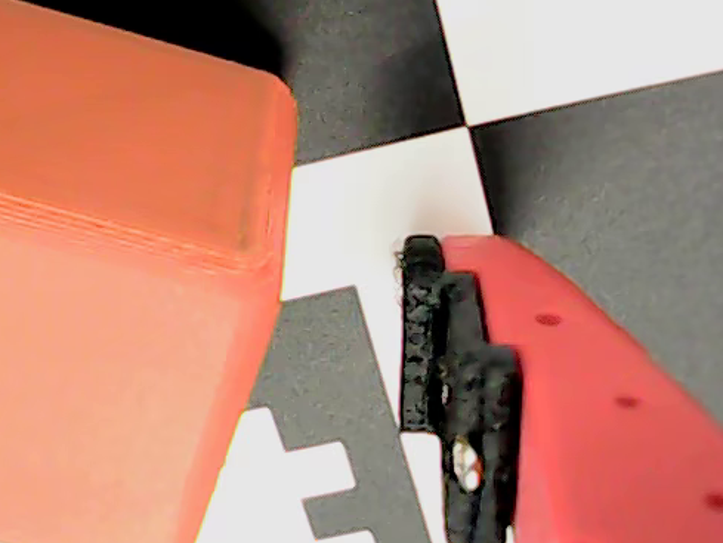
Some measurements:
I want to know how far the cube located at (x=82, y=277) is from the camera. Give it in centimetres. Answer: 5.0
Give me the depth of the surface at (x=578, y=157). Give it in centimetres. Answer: 6.1
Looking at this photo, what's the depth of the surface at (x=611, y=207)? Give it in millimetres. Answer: 62
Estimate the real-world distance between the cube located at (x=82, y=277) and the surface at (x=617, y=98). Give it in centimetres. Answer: 3.4
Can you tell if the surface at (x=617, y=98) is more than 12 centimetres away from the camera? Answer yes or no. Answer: no
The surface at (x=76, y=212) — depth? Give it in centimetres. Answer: 4.9
